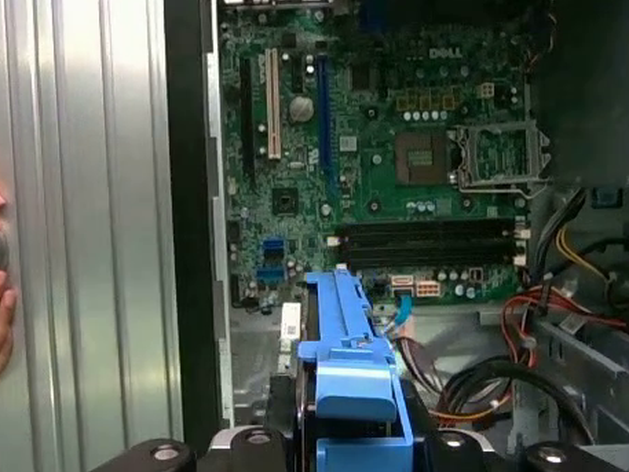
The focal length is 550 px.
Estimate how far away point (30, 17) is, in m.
0.451
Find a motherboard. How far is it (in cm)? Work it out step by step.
Location: (384, 153)
Opposite edges: (381, 33), (386, 299)
Size in the image = √((386 - 381)² + (299 - 33)²) = 266 px
Actual size ≈ 21.4 cm
Depth = focal length × actual size / size in the image = 550 × 21.4 / 266 = 44.2 cm
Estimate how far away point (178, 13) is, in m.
0.280
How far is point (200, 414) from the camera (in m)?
0.288
